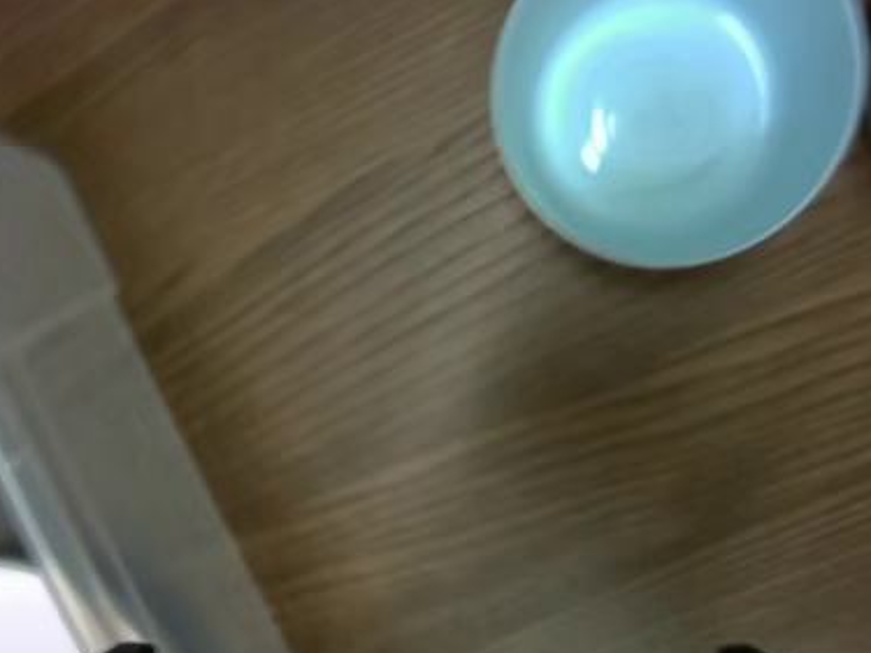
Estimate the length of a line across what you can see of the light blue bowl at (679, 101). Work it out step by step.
True size ≈ 12.2 cm
Edge pixels: (495, 132), (853, 132)
Size in pixels = 853 - 495 = 358 px
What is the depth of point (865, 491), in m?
0.304
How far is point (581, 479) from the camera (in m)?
0.320
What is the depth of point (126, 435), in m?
0.329
